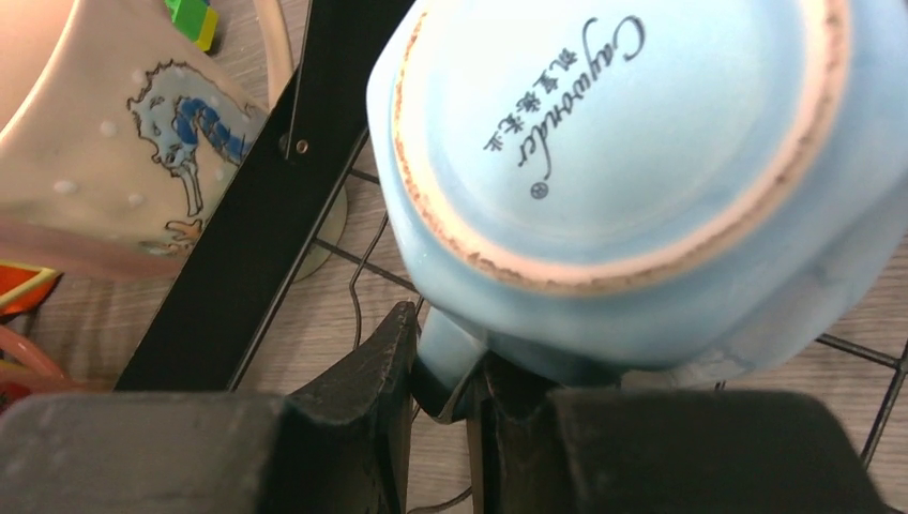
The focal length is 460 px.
The TCP must translate sideways to align with the light blue cup, by 3.2 cm right.
The distance between the lens and the light blue cup is 7.0 cm.
